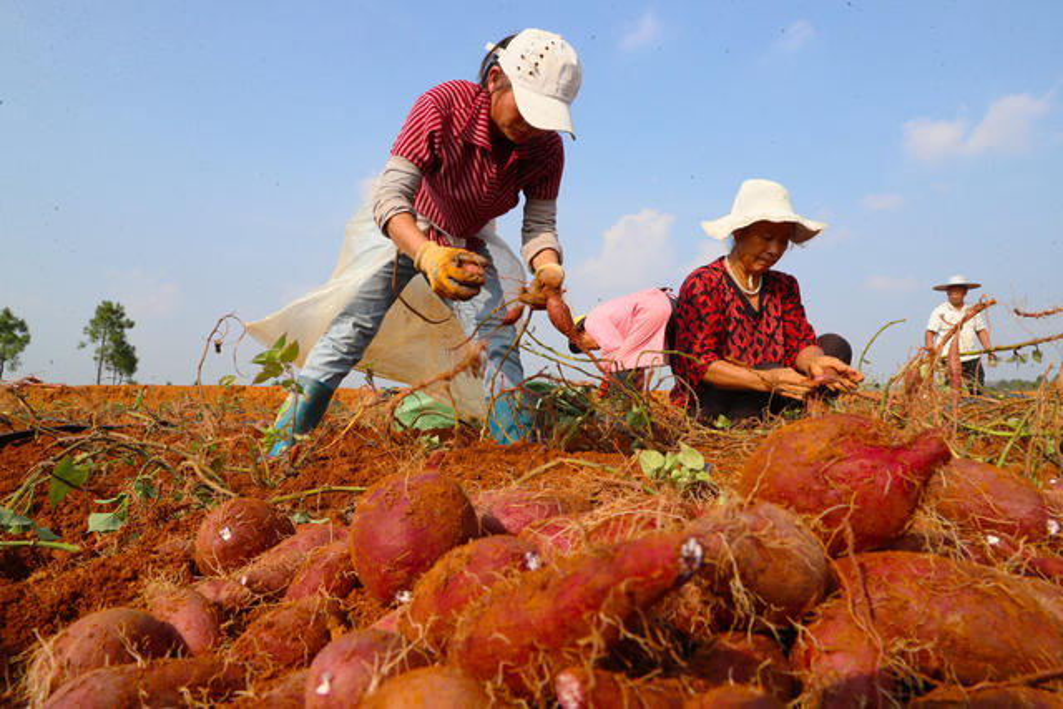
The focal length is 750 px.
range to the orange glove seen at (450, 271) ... 153 centimetres
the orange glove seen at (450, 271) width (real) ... 10 centimetres
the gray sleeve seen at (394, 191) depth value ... 171 centimetres
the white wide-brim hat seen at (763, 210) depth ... 193 centimetres
